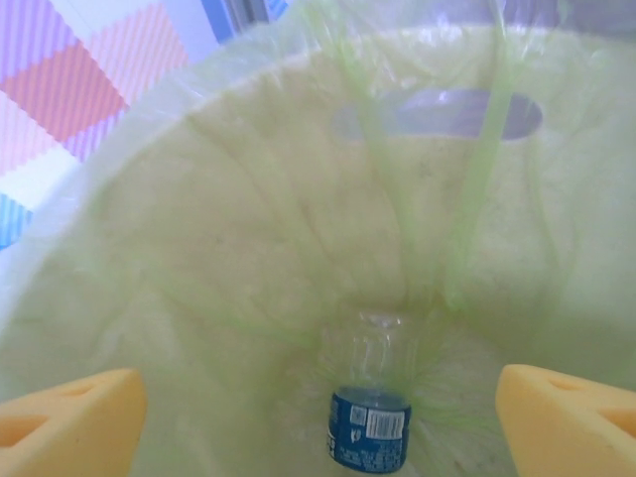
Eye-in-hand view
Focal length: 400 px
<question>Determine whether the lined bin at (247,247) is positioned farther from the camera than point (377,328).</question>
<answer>no</answer>
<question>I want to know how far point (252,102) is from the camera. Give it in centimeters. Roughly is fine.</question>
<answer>Maybe 15cm.</answer>
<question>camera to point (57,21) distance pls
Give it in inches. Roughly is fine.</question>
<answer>Approximately 14in.</answer>
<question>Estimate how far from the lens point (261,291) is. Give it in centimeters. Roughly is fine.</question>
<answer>Roughly 24cm from the viewpoint.</answer>
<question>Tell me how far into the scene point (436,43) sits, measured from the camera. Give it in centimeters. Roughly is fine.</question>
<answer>The camera is 14cm from point (436,43).</answer>
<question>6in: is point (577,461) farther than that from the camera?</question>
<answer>no</answer>
